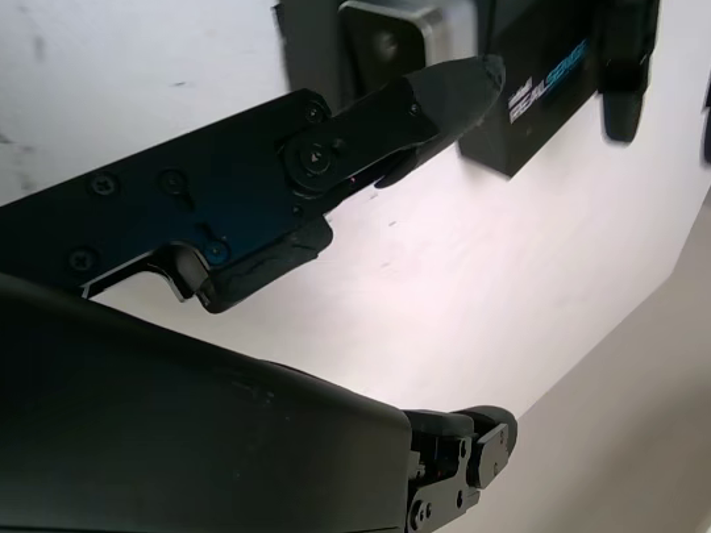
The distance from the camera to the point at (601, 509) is 25.0 in.
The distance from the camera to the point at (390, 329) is 14.9 in.
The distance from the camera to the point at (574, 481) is 26.1 in.
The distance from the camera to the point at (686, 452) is 26.3 in.
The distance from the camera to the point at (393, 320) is 14.7 in.
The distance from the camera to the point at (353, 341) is 14.0 in.
